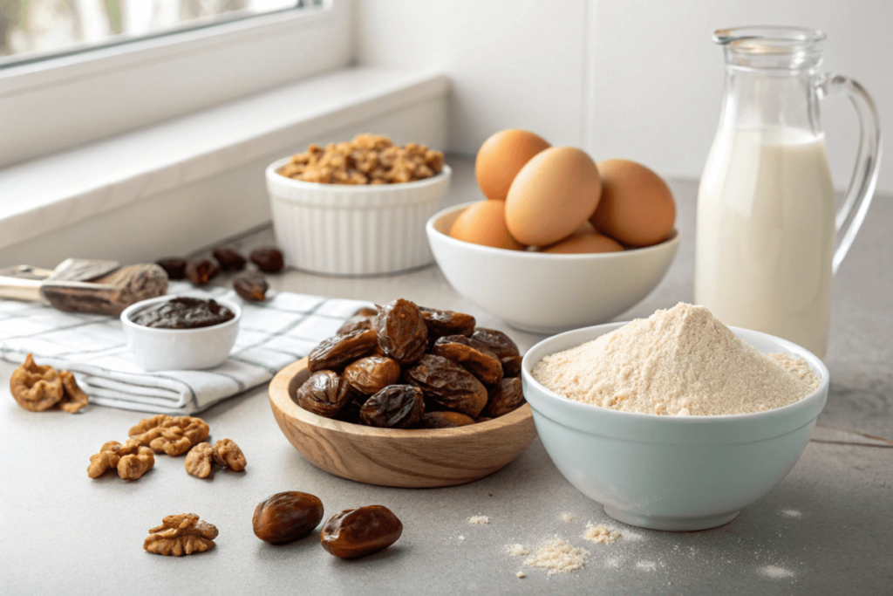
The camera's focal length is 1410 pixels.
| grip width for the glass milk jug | 9.3 cm. |
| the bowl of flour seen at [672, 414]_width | 12.2 cm. |
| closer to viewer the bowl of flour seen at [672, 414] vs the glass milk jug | The bowl of flour. |
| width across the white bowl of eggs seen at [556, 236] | 14.7 cm. |
